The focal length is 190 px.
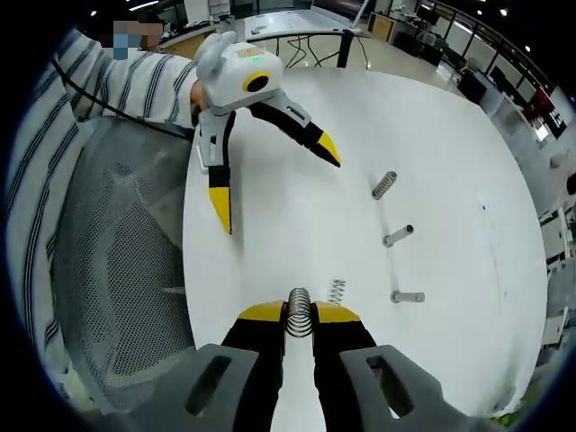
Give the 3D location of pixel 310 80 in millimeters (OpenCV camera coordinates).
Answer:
(36, -342, 377)

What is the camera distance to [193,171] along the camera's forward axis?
27.7 cm

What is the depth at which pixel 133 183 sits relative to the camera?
7.90 inches

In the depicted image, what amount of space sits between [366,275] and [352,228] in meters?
0.07

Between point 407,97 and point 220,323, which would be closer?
point 220,323

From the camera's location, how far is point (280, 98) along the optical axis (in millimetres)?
196

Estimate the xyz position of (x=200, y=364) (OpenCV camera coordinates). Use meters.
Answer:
(-0.032, 0.049, 0.044)

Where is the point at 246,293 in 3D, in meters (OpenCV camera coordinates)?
(-0.061, 0.092, 0.218)

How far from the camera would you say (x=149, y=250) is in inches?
8.29

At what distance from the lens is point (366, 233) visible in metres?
0.25

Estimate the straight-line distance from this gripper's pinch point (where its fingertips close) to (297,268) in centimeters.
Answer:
10.5

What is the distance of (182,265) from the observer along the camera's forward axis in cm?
25.7

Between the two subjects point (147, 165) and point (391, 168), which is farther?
point (391, 168)

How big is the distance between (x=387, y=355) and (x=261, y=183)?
256 mm

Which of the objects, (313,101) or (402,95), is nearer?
(313,101)

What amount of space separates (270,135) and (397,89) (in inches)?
16.33

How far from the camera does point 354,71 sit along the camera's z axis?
1.355ft

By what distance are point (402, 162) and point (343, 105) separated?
0.564 ft

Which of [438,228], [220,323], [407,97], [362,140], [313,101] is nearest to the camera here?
[220,323]

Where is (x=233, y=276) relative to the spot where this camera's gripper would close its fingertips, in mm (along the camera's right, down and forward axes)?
(-82, 10, 99)

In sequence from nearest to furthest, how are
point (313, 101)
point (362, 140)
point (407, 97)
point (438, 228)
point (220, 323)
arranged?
point (220, 323)
point (438, 228)
point (362, 140)
point (313, 101)
point (407, 97)

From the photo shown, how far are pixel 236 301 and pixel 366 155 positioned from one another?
0.975 ft

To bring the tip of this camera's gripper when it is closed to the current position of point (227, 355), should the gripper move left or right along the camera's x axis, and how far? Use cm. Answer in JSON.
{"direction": "left", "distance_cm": 2.8}

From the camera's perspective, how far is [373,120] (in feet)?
1.08

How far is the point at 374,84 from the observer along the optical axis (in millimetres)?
392

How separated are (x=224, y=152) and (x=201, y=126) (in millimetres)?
41

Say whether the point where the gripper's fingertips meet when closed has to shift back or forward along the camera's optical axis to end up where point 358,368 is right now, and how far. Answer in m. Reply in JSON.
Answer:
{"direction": "back", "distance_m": 0.080}
